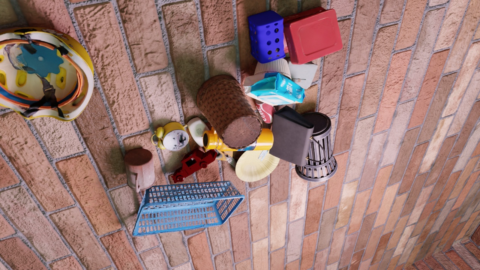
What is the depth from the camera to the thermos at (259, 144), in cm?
114.2
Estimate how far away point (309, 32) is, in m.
0.94
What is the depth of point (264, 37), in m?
0.93
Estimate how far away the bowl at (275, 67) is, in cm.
104.2
